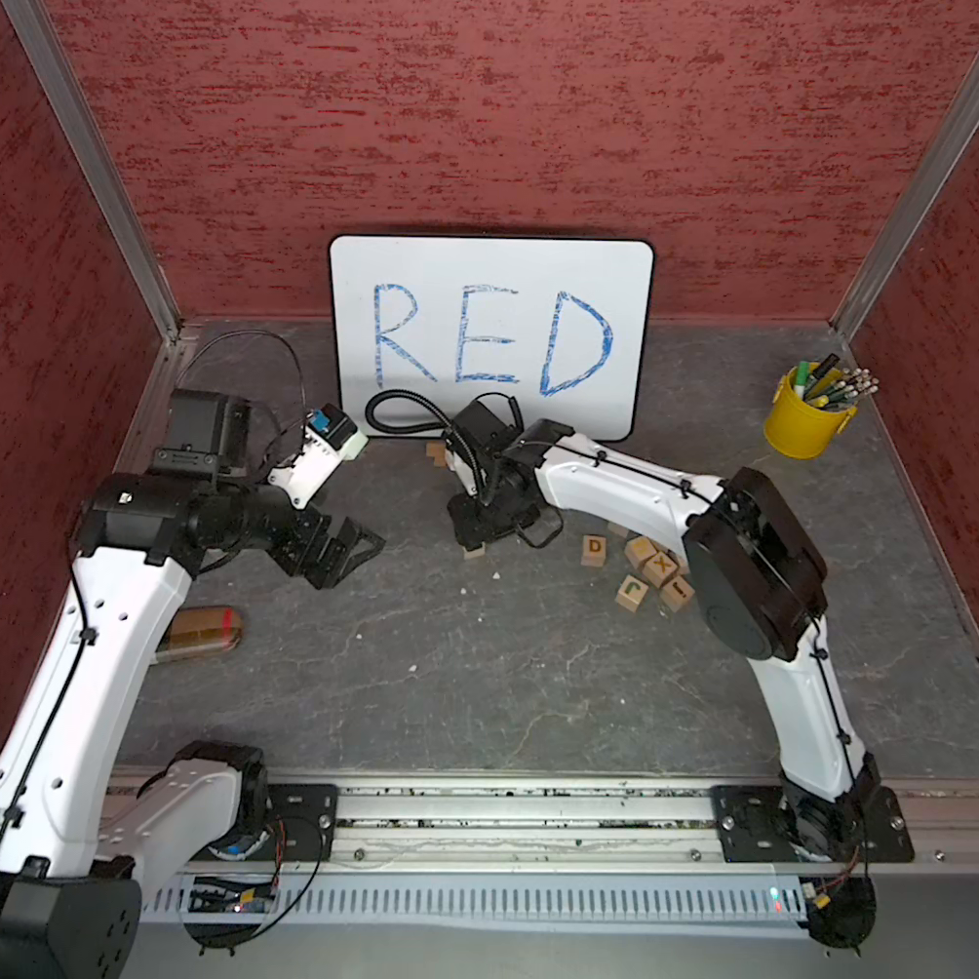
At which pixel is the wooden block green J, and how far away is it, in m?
(632, 589), 0.900 m
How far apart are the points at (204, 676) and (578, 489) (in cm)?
53.6
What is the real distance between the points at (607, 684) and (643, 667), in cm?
4.9
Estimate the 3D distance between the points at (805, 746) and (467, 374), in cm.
56.9
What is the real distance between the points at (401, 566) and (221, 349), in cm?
51.4
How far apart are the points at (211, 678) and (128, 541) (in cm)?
46.4
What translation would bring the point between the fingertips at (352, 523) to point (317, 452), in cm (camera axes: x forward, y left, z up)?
-8.7, 1.6, 8.0
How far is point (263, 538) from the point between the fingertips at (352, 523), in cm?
13.2
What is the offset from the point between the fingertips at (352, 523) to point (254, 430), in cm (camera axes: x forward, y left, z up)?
-11.8, 6.3, 10.2
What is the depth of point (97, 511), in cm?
48.5
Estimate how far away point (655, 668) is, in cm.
86.7
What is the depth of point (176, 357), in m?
1.22
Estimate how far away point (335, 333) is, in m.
0.94
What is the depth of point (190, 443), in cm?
55.1
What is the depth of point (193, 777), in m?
0.61
